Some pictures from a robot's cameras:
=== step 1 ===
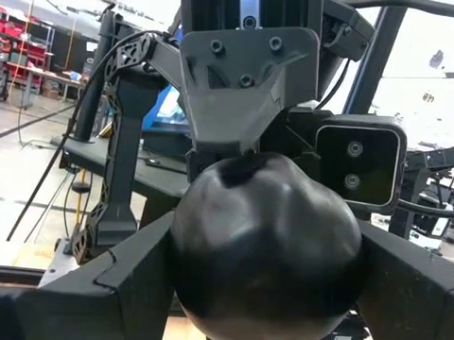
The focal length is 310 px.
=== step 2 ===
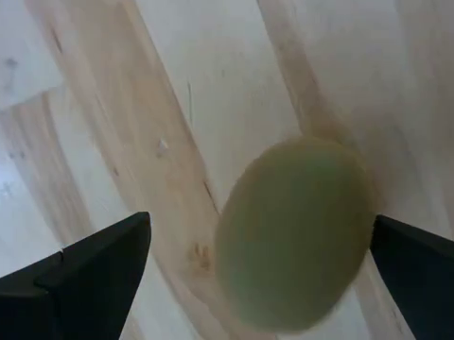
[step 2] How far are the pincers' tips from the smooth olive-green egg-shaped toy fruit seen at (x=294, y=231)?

15 mm from the fingertips.

